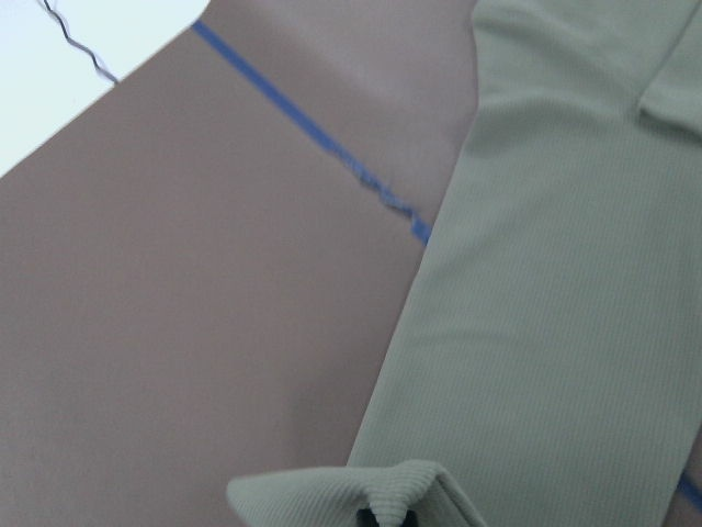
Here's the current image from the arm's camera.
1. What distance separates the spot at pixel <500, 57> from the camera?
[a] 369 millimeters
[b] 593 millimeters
[a]
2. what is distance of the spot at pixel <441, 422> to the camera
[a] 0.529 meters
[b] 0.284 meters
[b]
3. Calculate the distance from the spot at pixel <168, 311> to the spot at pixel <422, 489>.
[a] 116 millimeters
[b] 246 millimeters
[b]
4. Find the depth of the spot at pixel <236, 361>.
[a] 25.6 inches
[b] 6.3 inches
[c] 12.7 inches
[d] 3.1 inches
[c]
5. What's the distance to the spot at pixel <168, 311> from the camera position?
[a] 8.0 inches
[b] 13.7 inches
[b]
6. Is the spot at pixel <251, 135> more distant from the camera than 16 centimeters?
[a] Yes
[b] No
[a]
